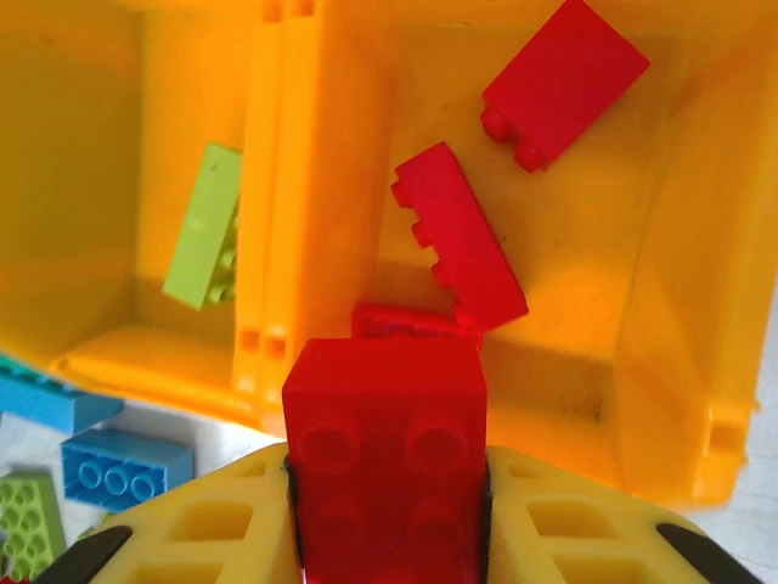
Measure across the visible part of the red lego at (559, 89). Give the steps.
Physical size ≈ 3.1 cm
Opposite edges: (520, 52), (593, 121)
Apparent size = √((593 - 520)² + (121 - 52)²) = 100 px
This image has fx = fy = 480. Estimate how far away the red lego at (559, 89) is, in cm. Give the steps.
Distance from the camera = focal length · physical size / apparent size = 480 · 3.1 / 100 = 14.9 cm
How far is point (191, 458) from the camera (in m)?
0.241
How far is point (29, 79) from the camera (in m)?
0.171
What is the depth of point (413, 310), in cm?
18.3
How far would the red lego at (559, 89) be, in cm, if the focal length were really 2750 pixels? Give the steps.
Distance from the camera = focal length · physical size / apparent size = 2750 · 3.1 / 100 = 85.2 cm
